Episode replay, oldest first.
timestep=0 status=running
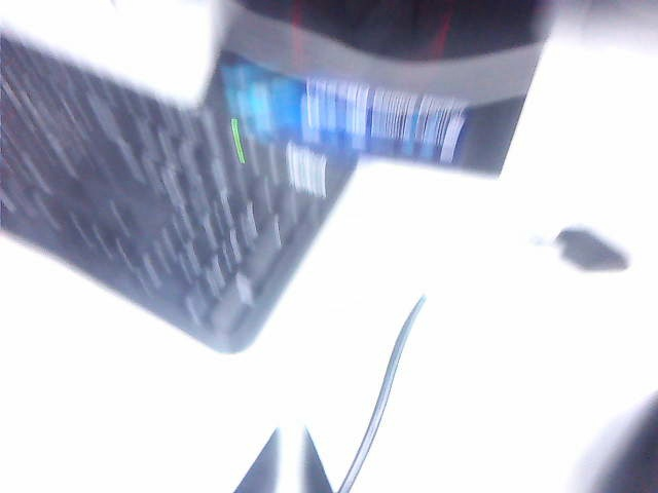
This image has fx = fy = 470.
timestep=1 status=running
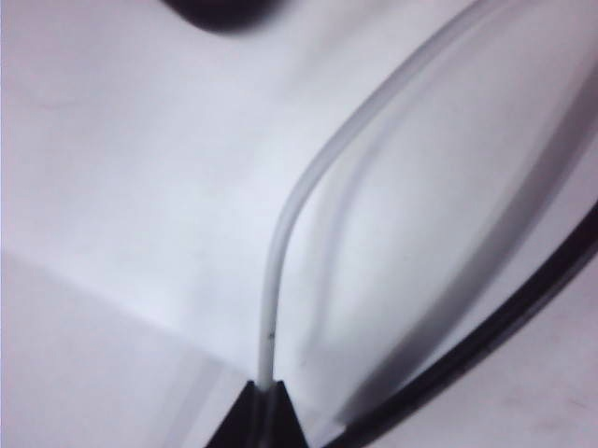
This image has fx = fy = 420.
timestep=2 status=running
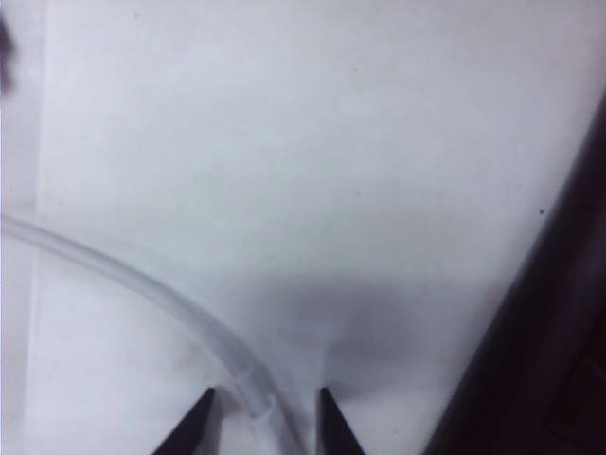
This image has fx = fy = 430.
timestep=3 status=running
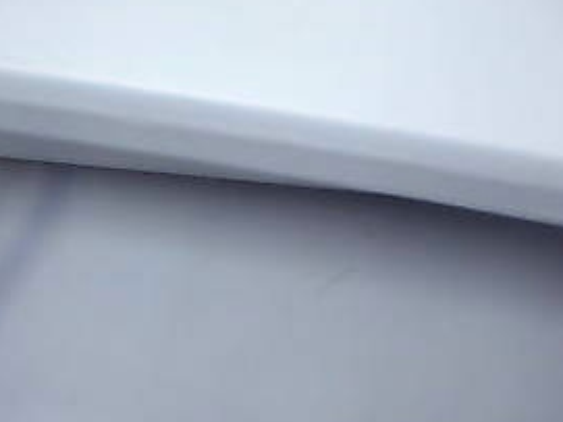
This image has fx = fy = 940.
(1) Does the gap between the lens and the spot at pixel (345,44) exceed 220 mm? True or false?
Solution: false
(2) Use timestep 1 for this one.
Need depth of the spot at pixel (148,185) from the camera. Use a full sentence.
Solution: The image puts the spot at pixel (148,185) at a depth of 116 mm.
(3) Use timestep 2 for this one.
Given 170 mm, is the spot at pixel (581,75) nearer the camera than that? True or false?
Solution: true
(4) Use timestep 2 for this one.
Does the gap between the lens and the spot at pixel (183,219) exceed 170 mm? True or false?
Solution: false
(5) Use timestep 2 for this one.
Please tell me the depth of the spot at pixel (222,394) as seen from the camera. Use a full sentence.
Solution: Looking through the camera, the spot at pixel (222,394) is about 101 mm away.
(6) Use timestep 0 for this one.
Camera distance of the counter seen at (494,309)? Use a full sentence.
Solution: The camera sees the counter seen at (494,309) at a depth of 264 mm.
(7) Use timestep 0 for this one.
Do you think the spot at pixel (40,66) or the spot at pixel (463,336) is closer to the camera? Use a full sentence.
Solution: In the comparison between the spot at pixel (40,66) and the spot at pixel (463,336), the closer to the camera is the spot at pixel (463,336).
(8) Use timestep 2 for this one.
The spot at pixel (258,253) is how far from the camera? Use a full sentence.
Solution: From where the picture was taken, the spot at pixel (258,253) is about 99 mm away.
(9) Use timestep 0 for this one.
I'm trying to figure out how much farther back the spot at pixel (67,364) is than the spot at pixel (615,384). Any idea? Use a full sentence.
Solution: Compared with the spot at pixel (615,384), the spot at pixel (67,364) is farther from the lens by 39 mm.
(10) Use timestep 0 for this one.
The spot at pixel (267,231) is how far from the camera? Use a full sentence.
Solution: The image puts the spot at pixel (267,231) at a depth of 279 mm.
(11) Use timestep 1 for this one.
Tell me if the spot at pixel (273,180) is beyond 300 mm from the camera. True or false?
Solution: false
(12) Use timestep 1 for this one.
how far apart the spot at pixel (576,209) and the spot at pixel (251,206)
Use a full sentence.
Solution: The distance separating the spot at pixel (576,209) and the spot at pixel (251,206) is roughly 80 mm.
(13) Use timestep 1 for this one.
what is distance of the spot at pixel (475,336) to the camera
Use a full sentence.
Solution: Looking through the camera, the spot at pixel (475,336) is about 112 mm away.
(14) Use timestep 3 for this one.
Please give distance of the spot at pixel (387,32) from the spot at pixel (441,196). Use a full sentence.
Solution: The distance separating the spot at pixel (387,32) and the spot at pixel (441,196) is roughly 27 mm.
